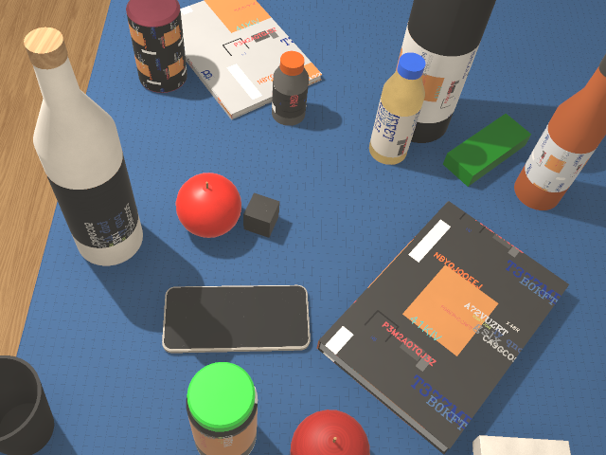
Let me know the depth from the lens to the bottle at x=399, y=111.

The distance between the camera and the bottle at x=399, y=111 comes out to 0.786 m.

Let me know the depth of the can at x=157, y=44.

The camera is separated from the can at x=157, y=44 by 0.833 m.

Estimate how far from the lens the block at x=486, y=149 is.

Measured from the camera, the block at x=486, y=149 is 0.865 m away.

